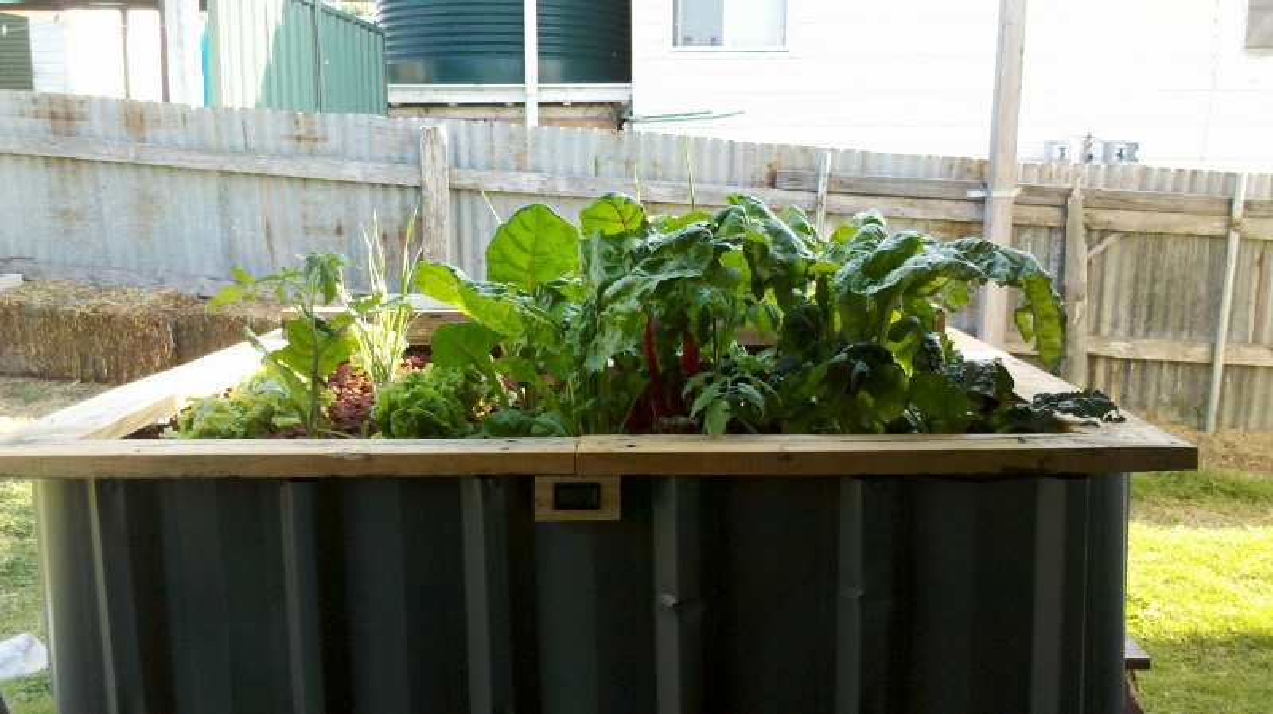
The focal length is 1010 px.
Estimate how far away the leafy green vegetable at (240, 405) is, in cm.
134.0
